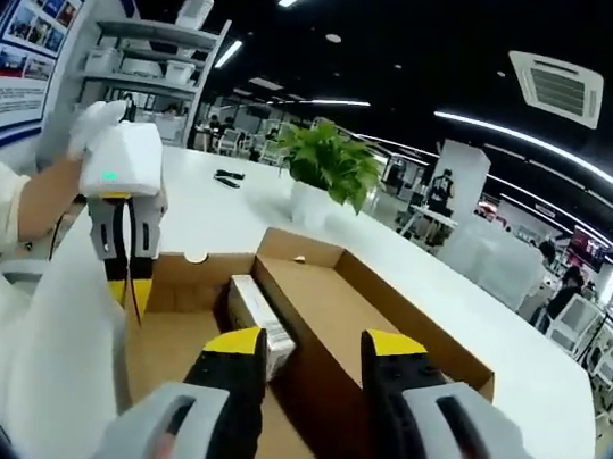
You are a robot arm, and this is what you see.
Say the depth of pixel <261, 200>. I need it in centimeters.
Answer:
Maybe 86.6 centimeters.
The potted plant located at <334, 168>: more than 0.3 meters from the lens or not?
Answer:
yep
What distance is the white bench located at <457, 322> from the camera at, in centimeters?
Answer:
46.6 centimeters or so.
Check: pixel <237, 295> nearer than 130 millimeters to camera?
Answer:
nope
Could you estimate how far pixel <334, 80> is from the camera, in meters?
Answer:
Maybe 3.853 meters.
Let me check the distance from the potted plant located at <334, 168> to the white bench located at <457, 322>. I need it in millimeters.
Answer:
536 millimeters
